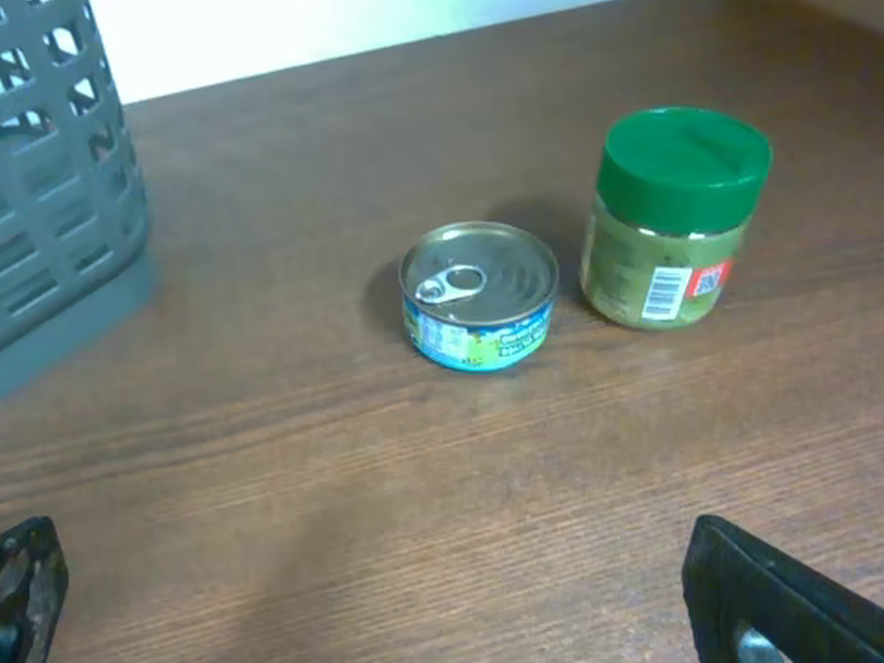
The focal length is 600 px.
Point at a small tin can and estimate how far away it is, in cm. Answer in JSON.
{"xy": [480, 296], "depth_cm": 27.8}
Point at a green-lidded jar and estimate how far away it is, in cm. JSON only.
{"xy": [678, 218], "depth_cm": 24.6}
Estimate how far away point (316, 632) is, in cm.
21.3
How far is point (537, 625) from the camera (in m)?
0.21
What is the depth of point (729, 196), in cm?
23.8
